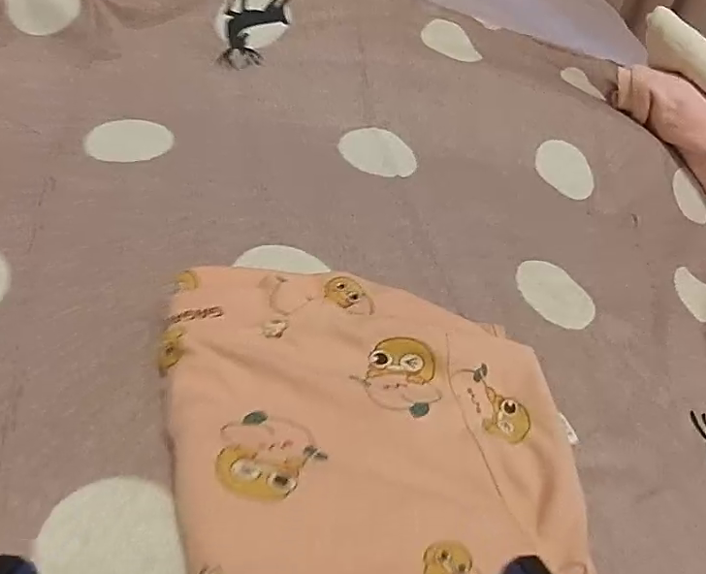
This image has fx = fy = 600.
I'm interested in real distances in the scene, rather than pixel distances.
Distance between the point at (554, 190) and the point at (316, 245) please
Straight line: 10.9 in.
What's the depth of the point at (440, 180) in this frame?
Estimated at 19.4 in.
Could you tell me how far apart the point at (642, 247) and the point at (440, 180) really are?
My estimate is 8.3 in.
